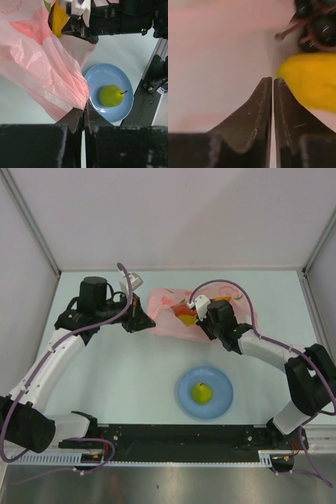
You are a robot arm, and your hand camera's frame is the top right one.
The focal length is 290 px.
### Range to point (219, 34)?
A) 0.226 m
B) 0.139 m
A

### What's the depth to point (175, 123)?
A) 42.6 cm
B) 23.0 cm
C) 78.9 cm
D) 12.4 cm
B

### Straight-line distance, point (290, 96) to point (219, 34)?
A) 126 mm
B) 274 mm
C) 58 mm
A

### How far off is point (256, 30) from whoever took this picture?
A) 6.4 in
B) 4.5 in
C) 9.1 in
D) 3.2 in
C

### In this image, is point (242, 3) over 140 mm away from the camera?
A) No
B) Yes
B

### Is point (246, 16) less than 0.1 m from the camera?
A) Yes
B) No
B

